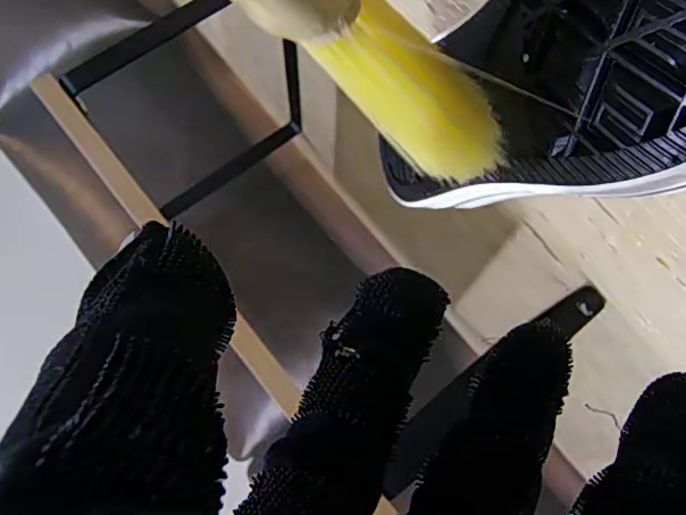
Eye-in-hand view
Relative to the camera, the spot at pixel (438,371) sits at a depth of 0.53 metres.
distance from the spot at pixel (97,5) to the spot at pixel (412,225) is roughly 0.37 metres
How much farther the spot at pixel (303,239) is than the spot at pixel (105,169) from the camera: 0.24 metres.
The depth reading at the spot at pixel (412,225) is 0.46 metres.
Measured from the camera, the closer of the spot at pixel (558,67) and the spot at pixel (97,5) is the spot at pixel (558,67).
